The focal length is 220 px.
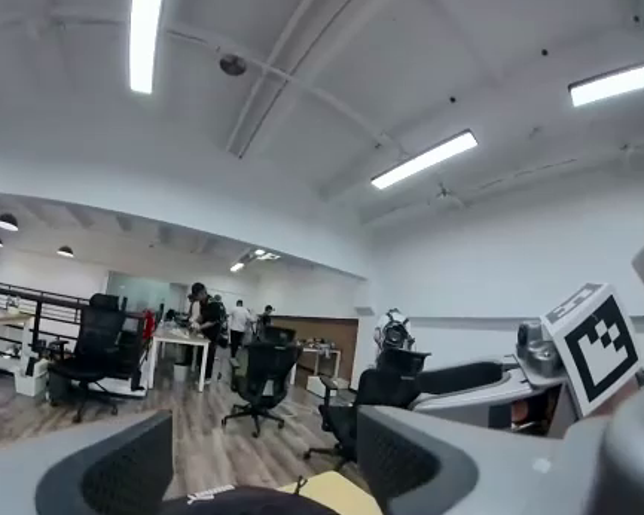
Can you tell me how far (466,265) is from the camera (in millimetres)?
3278

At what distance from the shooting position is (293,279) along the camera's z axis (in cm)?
628.2

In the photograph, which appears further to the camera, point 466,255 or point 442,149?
point 466,255

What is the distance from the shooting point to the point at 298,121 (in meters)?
2.830

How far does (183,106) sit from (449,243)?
4310mm

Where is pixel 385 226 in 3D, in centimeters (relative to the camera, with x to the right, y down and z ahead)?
(127.6, -61.9, 461.3)

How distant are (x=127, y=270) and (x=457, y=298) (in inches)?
257.42

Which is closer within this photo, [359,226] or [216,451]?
[216,451]

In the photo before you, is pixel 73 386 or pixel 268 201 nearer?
pixel 73 386

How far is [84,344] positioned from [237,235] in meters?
2.306

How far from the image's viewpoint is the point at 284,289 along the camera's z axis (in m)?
6.183

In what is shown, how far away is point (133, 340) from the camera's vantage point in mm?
1942

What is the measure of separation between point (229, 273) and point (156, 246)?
6.463 feet

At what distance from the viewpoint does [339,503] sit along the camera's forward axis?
349 mm

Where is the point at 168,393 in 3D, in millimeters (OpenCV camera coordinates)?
(-1921, 1723, 2078)

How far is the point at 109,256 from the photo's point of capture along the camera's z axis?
3.764 m

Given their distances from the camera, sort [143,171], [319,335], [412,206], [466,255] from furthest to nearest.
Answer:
[319,335]
[412,206]
[466,255]
[143,171]

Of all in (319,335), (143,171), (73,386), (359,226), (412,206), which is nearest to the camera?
(73,386)

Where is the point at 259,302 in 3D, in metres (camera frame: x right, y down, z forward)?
(-1.677, 1.215, 5.822)

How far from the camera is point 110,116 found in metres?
2.093

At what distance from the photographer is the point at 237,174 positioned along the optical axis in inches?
124.66

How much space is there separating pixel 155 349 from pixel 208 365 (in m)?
1.005

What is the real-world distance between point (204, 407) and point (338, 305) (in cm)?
369.3
